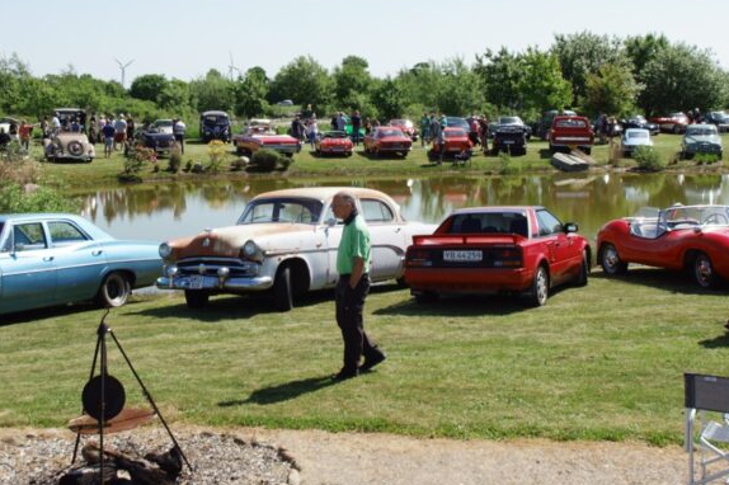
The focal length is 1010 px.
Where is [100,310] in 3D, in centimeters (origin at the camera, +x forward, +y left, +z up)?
(1464, 383, -99)

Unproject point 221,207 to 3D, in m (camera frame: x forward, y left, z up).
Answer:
(33.37, 4.72, 1.15)

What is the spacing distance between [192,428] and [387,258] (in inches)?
303

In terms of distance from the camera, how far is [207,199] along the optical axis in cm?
3646

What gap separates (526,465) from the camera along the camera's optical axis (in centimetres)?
702

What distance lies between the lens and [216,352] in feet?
36.1

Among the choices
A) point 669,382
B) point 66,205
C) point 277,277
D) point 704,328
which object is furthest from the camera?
point 66,205

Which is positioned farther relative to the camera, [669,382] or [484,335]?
[484,335]

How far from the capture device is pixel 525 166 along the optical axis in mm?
48591

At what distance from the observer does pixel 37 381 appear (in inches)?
386

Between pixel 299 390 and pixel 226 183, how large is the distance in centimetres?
3548

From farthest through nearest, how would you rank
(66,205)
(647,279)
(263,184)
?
1. (263,184)
2. (66,205)
3. (647,279)

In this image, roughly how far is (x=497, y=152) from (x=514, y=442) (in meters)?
44.9

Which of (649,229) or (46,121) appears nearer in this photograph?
(649,229)

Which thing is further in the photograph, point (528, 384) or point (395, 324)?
point (395, 324)

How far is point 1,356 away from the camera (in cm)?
1126

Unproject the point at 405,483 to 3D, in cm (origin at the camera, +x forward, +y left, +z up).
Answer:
(674, -27, -159)

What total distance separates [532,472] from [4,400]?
4.90 metres

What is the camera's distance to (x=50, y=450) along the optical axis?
761cm

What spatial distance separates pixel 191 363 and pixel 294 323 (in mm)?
2512

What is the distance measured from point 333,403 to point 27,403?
2.75 metres

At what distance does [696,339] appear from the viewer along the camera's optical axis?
10737 millimetres

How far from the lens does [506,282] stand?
13.1 metres
